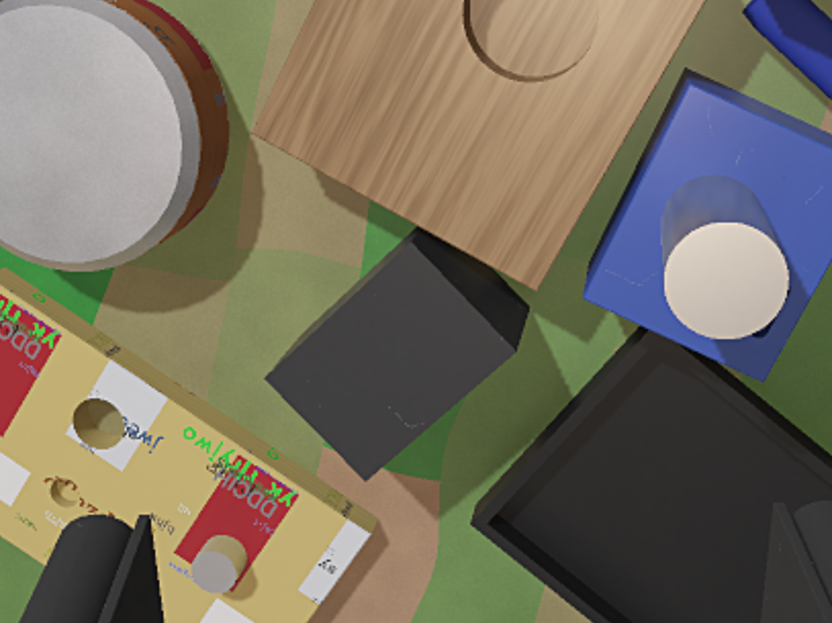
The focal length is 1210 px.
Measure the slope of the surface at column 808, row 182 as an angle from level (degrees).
0
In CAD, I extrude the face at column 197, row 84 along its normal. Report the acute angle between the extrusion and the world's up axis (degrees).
89
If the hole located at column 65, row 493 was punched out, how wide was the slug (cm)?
1.1
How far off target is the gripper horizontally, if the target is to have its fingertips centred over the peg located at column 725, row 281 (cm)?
4.0
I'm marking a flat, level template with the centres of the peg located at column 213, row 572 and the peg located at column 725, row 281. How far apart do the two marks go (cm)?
20.0
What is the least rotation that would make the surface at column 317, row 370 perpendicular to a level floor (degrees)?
90
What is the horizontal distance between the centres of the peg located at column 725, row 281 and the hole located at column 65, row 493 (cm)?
23.7
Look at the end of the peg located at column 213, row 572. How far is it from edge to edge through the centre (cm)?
1.6
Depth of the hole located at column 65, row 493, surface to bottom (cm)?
0.5
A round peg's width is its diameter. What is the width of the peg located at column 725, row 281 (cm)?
2.8
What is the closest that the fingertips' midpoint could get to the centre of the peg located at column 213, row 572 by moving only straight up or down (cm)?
17.2
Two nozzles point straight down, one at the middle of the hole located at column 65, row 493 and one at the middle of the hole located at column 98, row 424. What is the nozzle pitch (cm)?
3.0
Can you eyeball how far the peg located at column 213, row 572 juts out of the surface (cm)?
1.1
